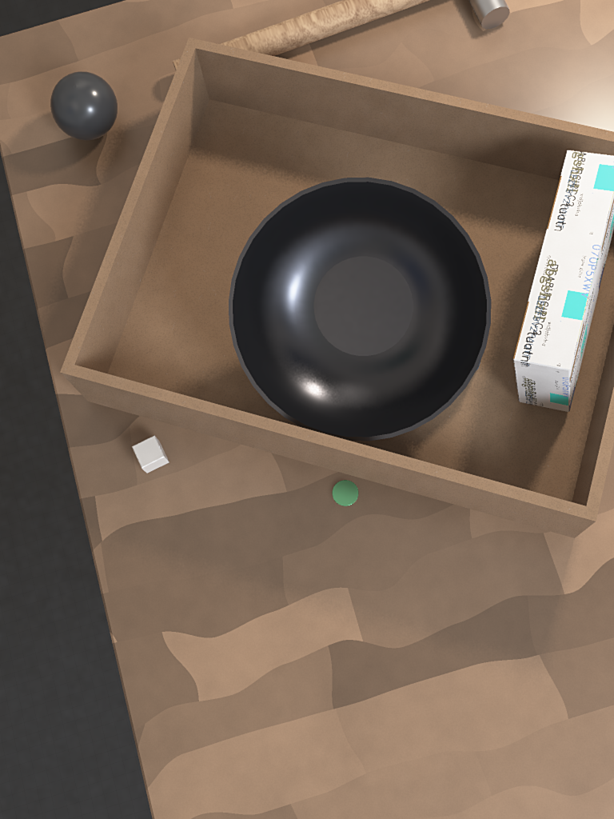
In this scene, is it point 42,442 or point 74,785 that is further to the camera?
point 42,442

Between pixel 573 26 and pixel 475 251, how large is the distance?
32.0 cm

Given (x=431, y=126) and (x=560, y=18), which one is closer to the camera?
(x=431, y=126)

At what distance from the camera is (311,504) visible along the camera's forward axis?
77.0 centimetres

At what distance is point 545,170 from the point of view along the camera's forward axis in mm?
823

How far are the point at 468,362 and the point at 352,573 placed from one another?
0.18 m

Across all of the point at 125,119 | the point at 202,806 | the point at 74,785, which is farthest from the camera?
the point at 74,785

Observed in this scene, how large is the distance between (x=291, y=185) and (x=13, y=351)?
93.5cm

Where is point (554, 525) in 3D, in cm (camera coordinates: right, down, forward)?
(18.2, 8.5, 72.7)

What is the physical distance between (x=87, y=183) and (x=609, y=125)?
453mm

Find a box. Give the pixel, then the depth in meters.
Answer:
(566,282), 0.704 meters

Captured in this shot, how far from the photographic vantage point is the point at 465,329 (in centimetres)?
72.3

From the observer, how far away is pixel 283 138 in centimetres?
85.8

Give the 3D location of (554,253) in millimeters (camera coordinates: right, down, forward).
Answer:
(179, -113, 714)

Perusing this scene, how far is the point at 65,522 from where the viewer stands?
61.32 inches

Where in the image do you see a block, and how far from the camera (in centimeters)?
[150, 454], 76.9 centimeters

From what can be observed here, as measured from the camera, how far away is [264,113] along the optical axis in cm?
86.7

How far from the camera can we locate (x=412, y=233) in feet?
2.39

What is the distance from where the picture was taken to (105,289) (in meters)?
0.75
